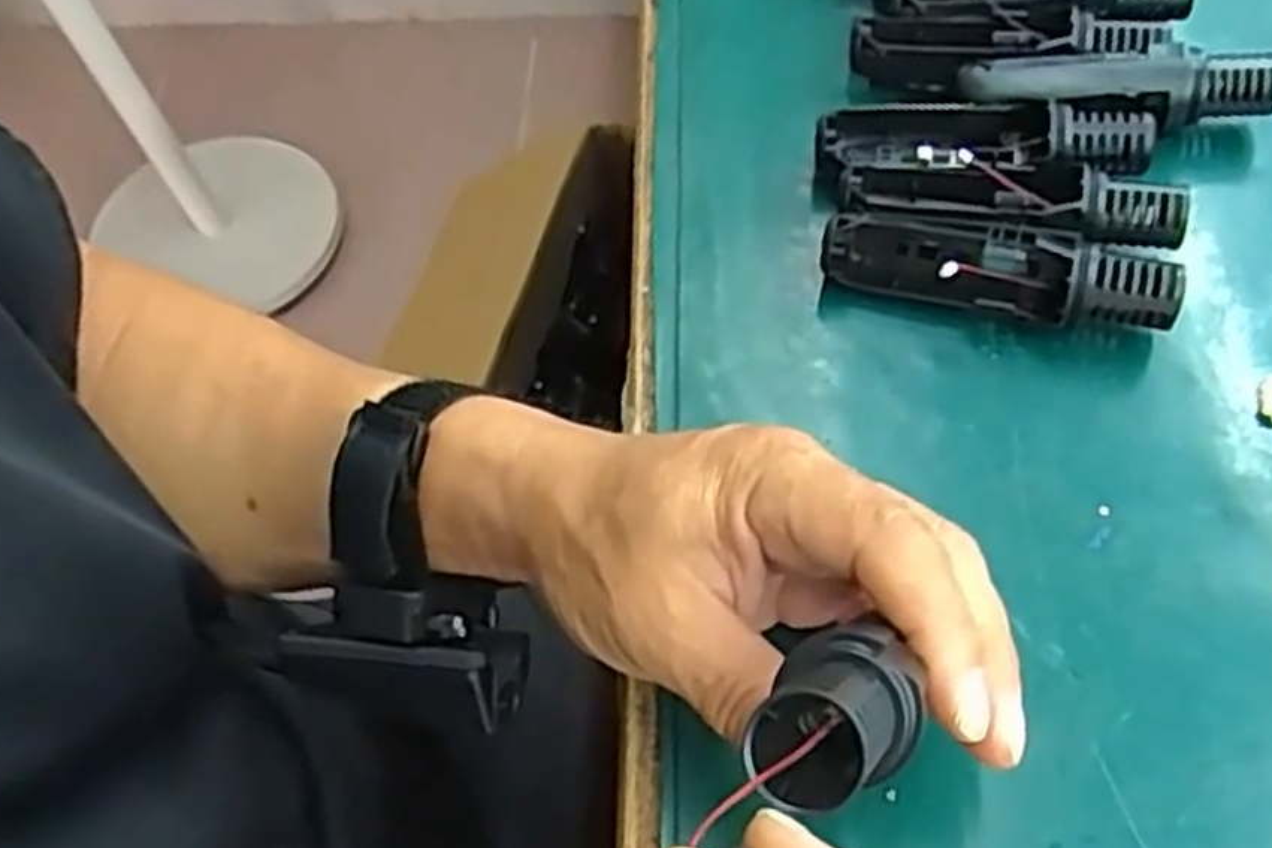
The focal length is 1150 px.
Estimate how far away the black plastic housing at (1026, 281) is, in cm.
39.6
